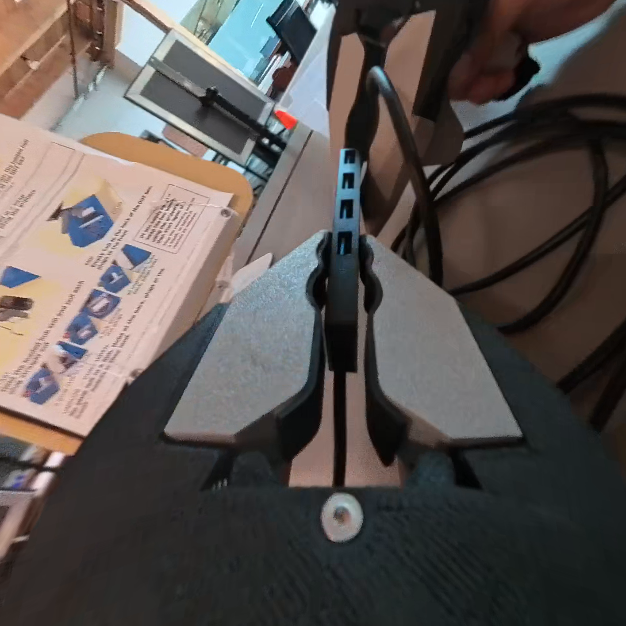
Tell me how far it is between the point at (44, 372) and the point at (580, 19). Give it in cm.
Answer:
~49.0 centimeters
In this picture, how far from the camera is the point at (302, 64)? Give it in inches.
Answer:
Looks like 16.4 inches.
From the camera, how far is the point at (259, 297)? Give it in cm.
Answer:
It's about 9.9 centimeters away.
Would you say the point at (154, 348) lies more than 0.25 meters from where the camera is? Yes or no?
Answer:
Yes.
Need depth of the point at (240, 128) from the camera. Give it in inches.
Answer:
Depth: 36.8 inches.
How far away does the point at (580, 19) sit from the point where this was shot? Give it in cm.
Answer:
Approximately 16.0 centimeters.
